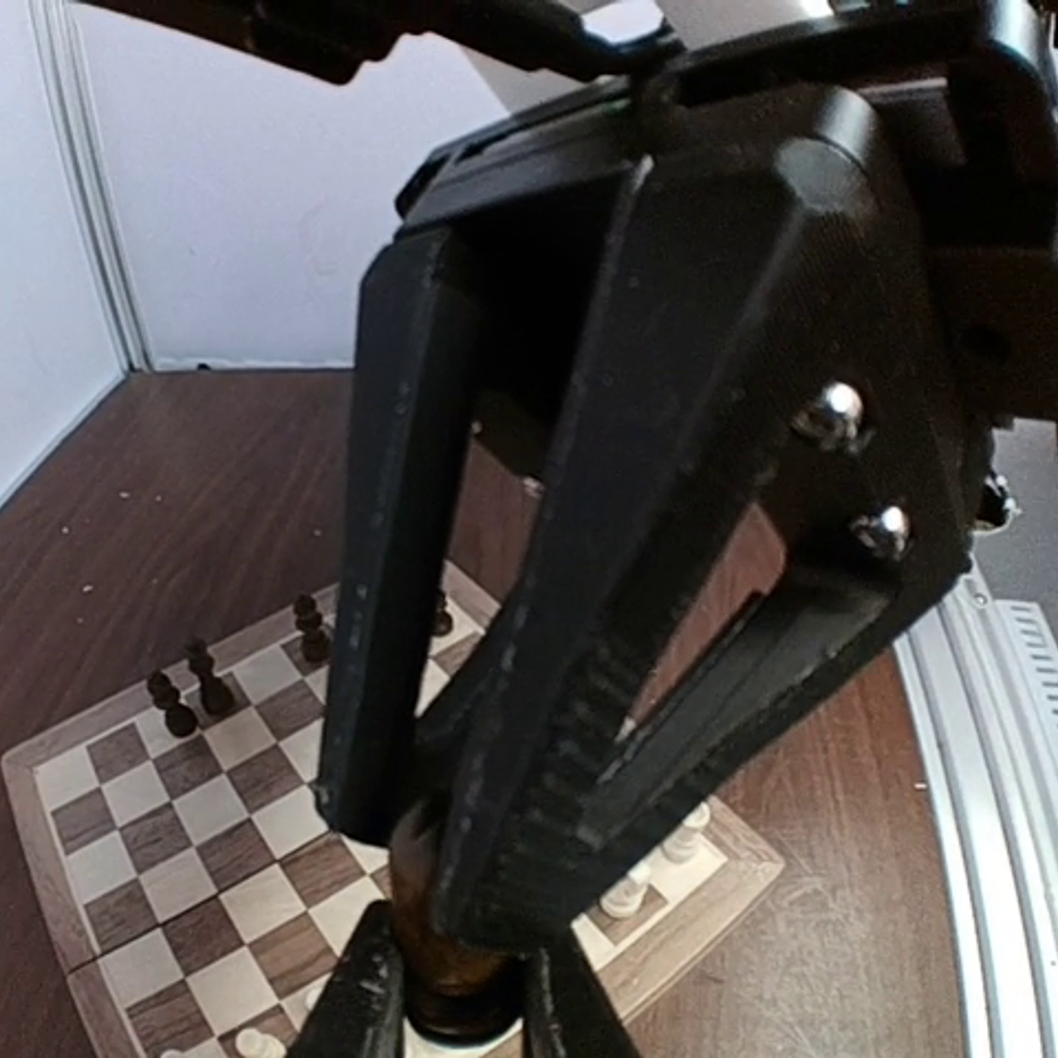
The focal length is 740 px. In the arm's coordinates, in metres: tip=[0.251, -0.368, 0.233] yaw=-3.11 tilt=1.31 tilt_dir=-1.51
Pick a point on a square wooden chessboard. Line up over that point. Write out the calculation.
Square wooden chessboard: at (203, 898)
Going straight down, the gripper lands at: (464, 935)
Offset right in the image ≈ -0.132 m
Offset up in the image ≈ 0.087 m
Image right, in the arm's axes = (cos(yaw), sin(yaw)) = (cos(-3.11), sin(-3.11)) = (-1.000, -0.032)
Image up, in the arm's axes = (-sin(yaw), cos(yaw)) = (0.032, -1.000)
Move = offset right * image right + offset up * image up = -0.132 * (-1.000, -0.032) + 0.087 * (0.032, -1.000) = (0.135, -0.083) m
Target = tip + move = (0.251, -0.368) + (0.135, -0.083) = (0.386, -0.451) m
Distance to move = sqrt(0.135^2 + (-0.083)^2) = 0.158 m
Already lined up (within 0.02 m)? 0.158 >= 0.02, so no
